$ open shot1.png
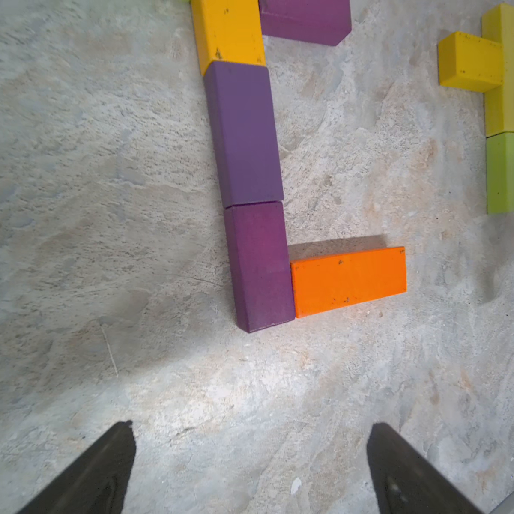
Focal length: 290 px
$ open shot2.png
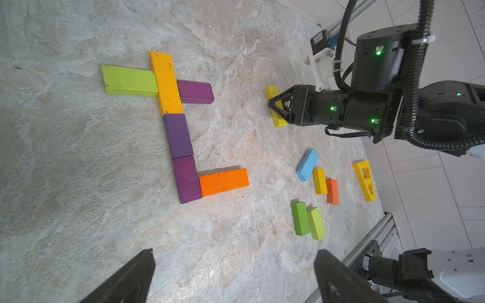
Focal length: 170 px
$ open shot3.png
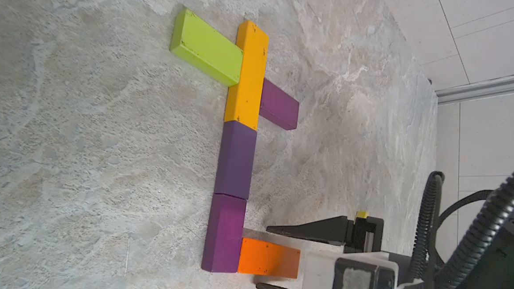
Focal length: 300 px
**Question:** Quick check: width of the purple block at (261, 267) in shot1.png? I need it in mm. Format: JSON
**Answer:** {"answer_mm": 30}

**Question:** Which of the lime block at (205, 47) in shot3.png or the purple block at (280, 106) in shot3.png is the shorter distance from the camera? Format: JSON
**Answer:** {"answer": "lime block"}

